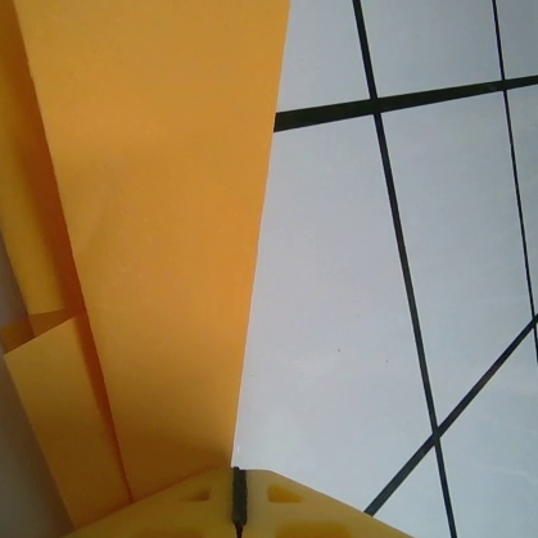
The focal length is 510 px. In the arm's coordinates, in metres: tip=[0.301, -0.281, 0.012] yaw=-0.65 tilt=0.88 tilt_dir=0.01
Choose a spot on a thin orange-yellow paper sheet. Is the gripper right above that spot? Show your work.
Thin orange-yellow paper sheet: pixel (154, 90)
Going straight down, the gripper lands at: (218, 488)
Gap right in the picture ≈ -0.027 m
Gap up in the picture ≈ 0.064 m
Picture right, in the arm's axes = (cos(yaw), sin(yaw)) = (cos(-0.65), sin(-0.65)) = (0.796, -0.605)
Picture up, in the arm's axes = (-sin(yaw), cos(yaw)) = (0.605, 0.796)
Move = gap right · picture right + gap up · picture up = -0.027 · (0.796, -0.605) + 0.064 · (0.605, 0.796) = (0.017, 0.067) m
Goal = tip + move = (0.301, -0.281) + (0.017, 0.067) = (0.318, -0.214) m
Distance to move = √(0.017² + 0.067²) = 0.069 m
Lined up (within 0.02 m)? 0.069 ≥ 0.02, so no
